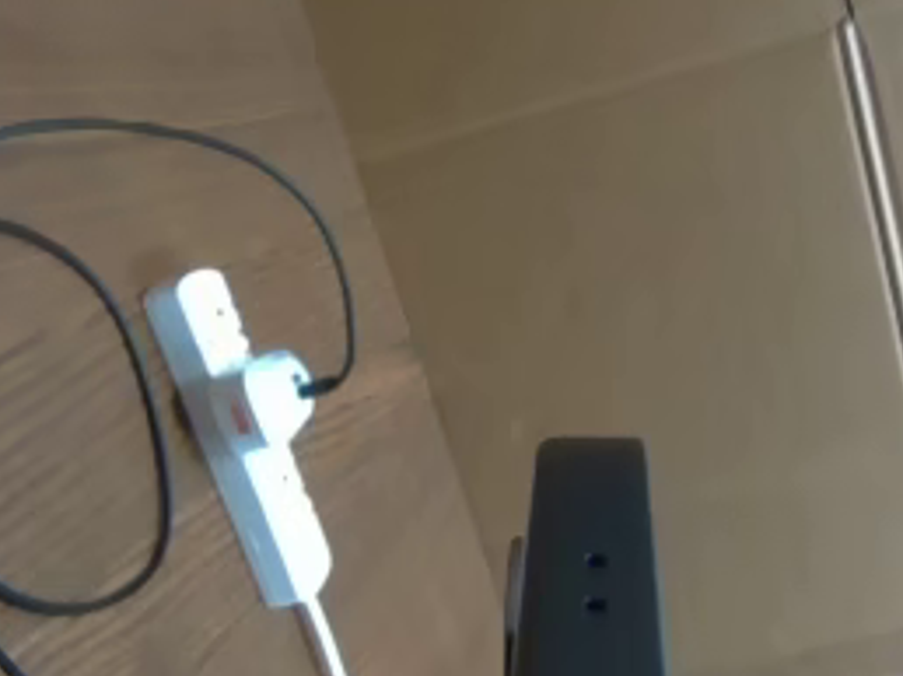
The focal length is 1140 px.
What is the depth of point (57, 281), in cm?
57.2
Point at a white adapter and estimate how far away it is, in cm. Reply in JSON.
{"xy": [250, 408], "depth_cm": 63.9}
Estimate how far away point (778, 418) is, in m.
1.022
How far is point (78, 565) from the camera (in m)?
0.538
